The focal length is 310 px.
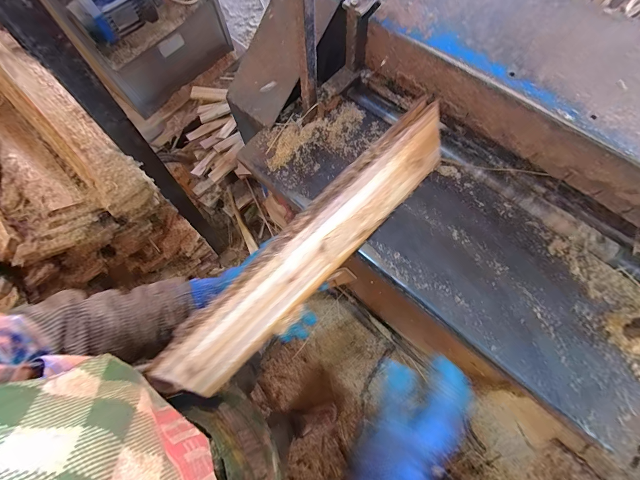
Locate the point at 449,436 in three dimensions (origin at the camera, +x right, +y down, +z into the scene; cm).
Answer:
(47.0, 71.2, 111.4)

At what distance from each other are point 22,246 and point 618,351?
3.132 feet

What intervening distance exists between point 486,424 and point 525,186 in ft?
3.25

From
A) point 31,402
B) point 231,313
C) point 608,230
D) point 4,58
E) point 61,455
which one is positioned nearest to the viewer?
point 61,455

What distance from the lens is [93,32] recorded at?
1036 millimetres

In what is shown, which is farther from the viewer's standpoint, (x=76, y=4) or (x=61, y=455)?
(x=76, y=4)

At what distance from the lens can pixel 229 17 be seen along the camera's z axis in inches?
76.15

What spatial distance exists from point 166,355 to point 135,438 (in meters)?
0.12

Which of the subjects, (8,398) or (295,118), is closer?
(8,398)

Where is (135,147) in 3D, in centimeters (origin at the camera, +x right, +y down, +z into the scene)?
(-37.8, -19.1, 63.1)

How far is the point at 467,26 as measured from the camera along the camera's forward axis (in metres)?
0.46

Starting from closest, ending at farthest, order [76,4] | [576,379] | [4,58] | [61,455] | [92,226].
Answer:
[61,455] → [576,379] → [92,226] → [4,58] → [76,4]

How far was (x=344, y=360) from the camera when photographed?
1.25 meters

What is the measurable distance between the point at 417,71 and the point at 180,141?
145.6cm

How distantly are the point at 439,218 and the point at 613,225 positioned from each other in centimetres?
26.9

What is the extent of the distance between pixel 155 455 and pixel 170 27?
1.65 m

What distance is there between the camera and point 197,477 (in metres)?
0.24

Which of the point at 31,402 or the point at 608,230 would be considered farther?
the point at 608,230

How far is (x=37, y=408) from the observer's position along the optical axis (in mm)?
195

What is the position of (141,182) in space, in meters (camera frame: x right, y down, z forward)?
(-0.356, -0.114, 0.612)

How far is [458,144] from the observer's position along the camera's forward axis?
1.813 feet

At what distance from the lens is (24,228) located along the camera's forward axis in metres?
0.55

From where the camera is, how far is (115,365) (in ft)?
0.90
